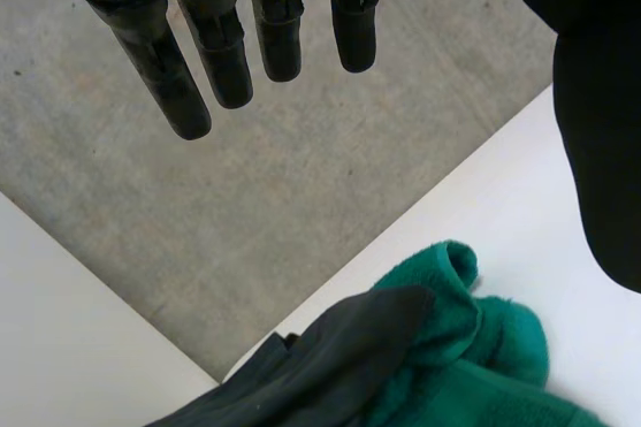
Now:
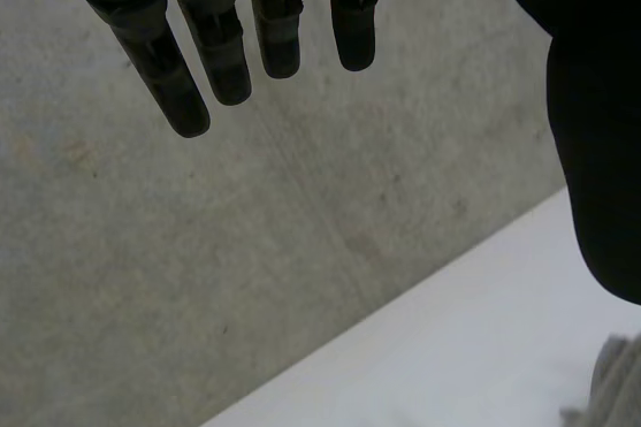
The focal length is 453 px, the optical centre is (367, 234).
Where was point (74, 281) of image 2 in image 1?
[201, 144]
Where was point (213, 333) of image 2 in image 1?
[339, 176]
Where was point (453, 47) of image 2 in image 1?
out of view
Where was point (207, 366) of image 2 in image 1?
[340, 210]
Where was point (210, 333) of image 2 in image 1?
[336, 177]
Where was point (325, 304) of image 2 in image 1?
[442, 132]
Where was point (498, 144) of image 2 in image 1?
out of view
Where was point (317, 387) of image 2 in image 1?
[461, 201]
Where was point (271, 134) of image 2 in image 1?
out of view
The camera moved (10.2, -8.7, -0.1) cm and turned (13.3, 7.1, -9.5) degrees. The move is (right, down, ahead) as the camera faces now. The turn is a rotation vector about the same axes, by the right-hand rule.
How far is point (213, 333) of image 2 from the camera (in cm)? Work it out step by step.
Match in image 1: (339, 176)
Lens distortion: small
With the camera's turn undone = (339, 176) rotated by (-13.3, -7.1, 9.5) degrees = (284, 273)
Parallax in x = 284 - 213 = 71 px
Pixels from centre = 284 - 367 = -83 px
Depth = (focal length * move right - pixels from centre * move ahead) / parallax = (453 * 10.2 - (-83) * (-0.1)) / 71 = (4620.6 - 8.3) / 71 = 4612.3 / 71 = 65.0 cm
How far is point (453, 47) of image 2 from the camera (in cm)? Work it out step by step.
Match in image 1: out of view, so can't triangulate
Depth ≈ 75.5 cm
